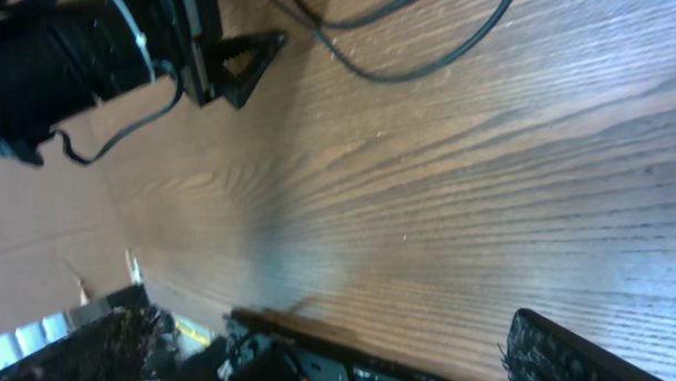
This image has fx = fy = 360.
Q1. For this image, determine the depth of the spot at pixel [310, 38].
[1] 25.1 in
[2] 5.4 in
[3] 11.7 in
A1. 3

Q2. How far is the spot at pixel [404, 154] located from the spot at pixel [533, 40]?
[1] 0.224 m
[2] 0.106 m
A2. 2

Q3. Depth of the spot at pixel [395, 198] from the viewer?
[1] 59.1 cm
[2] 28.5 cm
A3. 2

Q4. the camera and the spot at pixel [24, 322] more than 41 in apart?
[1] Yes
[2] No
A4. 2

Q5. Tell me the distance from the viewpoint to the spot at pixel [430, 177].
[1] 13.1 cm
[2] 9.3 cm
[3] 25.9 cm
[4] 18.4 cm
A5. 3

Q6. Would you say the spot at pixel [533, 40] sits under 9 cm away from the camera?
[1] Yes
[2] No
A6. 2

